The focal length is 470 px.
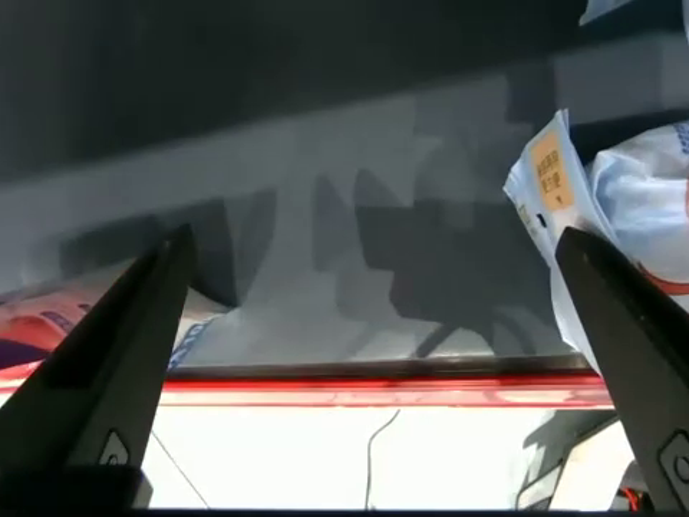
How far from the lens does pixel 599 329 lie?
10.7cm

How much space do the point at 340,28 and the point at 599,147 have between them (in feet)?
0.46

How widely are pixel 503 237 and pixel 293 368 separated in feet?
0.40

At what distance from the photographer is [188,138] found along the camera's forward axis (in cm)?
27.5

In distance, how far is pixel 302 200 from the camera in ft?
0.81

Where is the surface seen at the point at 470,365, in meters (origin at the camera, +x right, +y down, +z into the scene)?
(0.057, 0.049, 0.215)

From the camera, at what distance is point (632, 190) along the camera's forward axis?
109mm

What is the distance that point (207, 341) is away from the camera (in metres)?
0.26

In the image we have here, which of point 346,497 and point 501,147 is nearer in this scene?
point 501,147

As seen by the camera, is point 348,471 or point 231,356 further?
point 348,471

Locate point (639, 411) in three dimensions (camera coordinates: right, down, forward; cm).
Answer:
(5.9, 3.0, 9.3)

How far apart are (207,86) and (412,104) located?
122 mm

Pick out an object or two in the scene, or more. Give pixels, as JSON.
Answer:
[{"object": "flat printed pack", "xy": [15, 323]}]

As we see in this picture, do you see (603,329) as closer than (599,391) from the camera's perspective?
Yes

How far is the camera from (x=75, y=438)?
7.0 centimetres

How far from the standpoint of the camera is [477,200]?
0.719 ft

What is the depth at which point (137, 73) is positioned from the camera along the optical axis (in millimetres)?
292

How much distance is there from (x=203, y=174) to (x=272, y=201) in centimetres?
4.9
